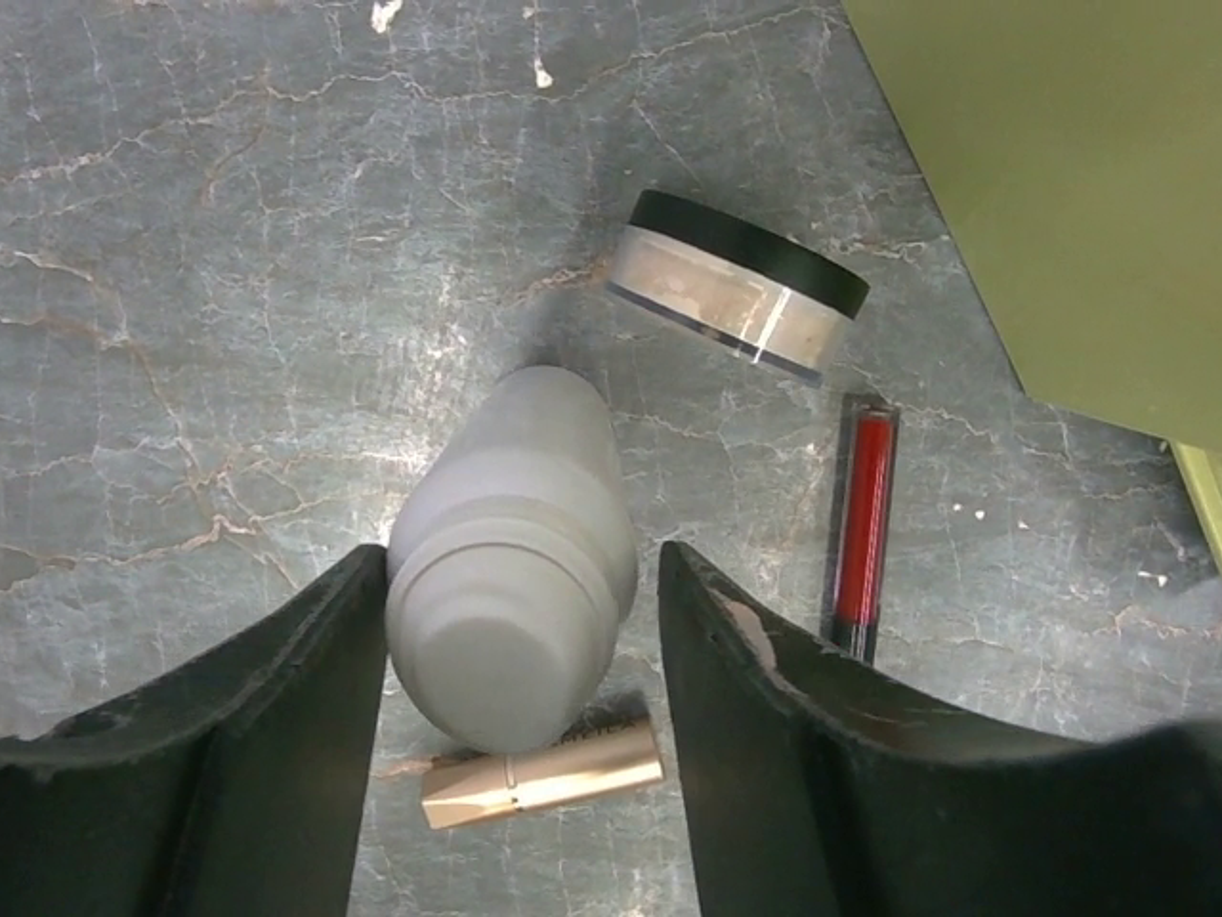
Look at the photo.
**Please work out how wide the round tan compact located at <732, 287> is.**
2.6 centimeters.

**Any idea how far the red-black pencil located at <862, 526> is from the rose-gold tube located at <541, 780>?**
12.8 centimeters.

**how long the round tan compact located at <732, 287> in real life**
5.7 centimeters.

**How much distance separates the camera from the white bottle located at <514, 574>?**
10.9 centimeters.

